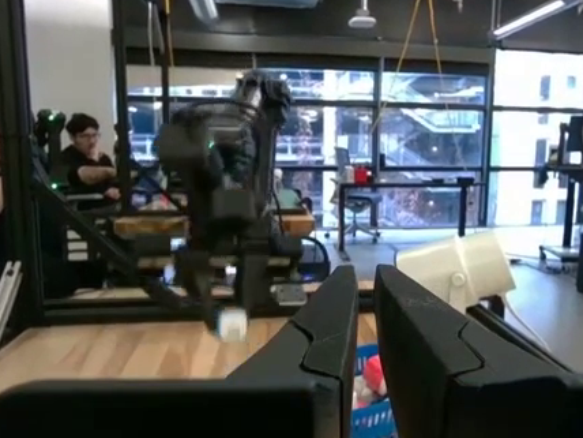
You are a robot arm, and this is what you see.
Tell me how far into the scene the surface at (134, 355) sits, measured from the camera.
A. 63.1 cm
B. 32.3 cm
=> A. 63.1 cm
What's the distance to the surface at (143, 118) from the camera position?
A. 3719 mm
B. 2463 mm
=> A. 3719 mm
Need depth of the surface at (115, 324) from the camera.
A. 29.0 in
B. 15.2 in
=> A. 29.0 in
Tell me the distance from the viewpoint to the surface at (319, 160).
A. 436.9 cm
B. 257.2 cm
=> A. 436.9 cm
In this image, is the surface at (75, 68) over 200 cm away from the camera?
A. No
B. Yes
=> B. Yes
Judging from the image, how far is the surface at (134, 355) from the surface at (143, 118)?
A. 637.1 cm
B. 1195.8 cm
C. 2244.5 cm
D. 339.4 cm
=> D. 339.4 cm
